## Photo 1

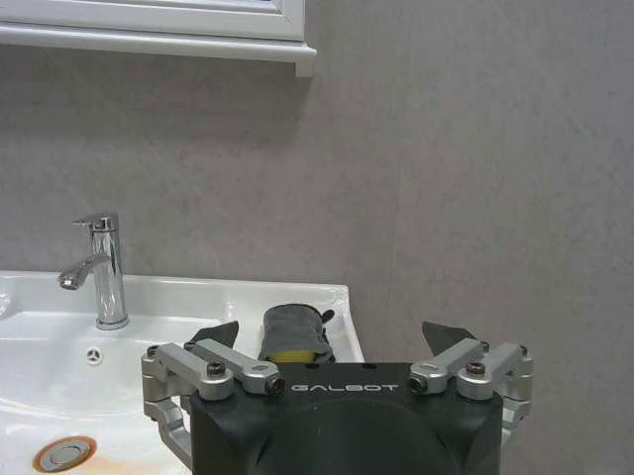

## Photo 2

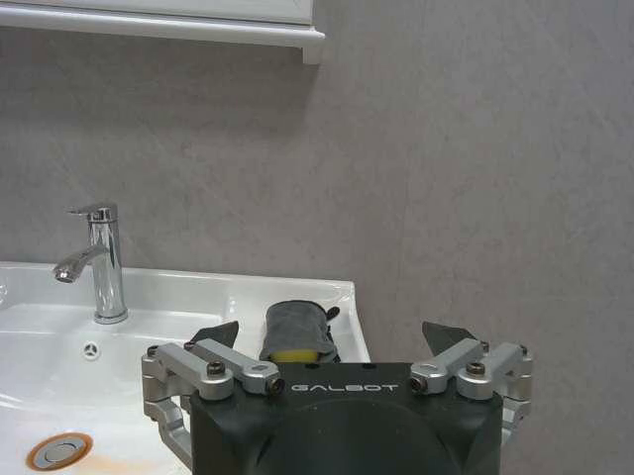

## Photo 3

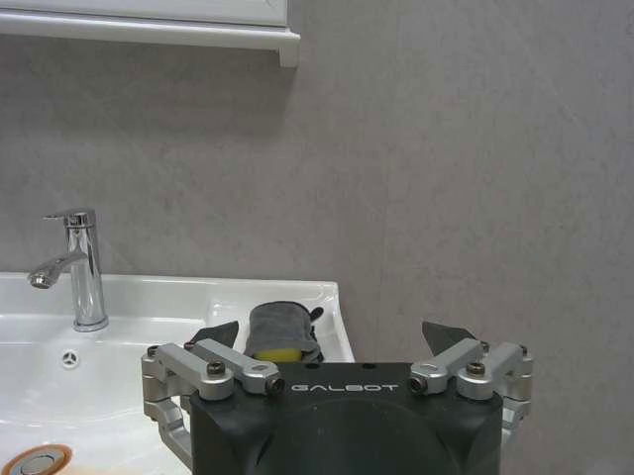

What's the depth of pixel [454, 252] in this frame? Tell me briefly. That's 714 mm.
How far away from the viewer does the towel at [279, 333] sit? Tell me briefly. Around 522 mm.
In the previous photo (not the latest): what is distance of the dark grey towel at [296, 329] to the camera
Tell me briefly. Estimated at 538 mm.
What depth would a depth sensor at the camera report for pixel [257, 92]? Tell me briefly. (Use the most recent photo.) Maybe 647 mm.
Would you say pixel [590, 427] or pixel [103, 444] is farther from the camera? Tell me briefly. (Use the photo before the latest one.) That would be pixel [590, 427].
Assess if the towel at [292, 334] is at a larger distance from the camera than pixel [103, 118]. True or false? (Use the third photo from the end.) false
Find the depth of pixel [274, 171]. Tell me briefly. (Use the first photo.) Somewhere near 692 mm.
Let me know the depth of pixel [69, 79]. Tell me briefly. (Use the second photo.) Pixel [69, 79] sits about 633 mm away.
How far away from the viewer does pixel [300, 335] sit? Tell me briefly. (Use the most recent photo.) About 525 mm.
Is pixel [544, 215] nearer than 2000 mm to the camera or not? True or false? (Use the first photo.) true
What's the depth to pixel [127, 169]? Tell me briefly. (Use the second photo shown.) Roughly 663 mm.
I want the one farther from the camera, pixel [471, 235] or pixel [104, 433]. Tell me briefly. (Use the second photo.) Pixel [471, 235] is the more distant one.
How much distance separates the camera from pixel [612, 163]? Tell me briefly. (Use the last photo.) About 698 mm.
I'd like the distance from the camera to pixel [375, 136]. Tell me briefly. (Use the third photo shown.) Somewhere near 670 mm.
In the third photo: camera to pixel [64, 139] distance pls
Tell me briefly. It's about 643 mm away.
